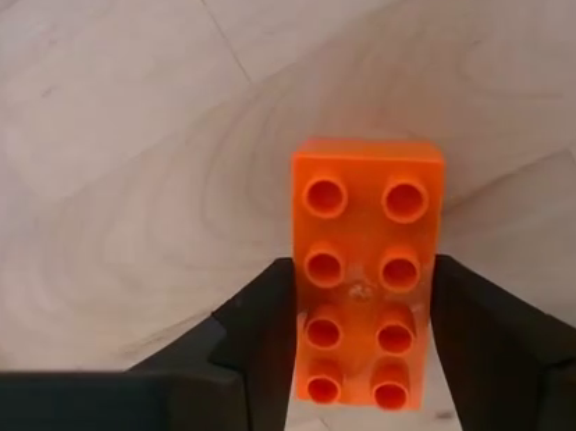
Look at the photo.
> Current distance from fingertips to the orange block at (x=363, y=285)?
12 mm
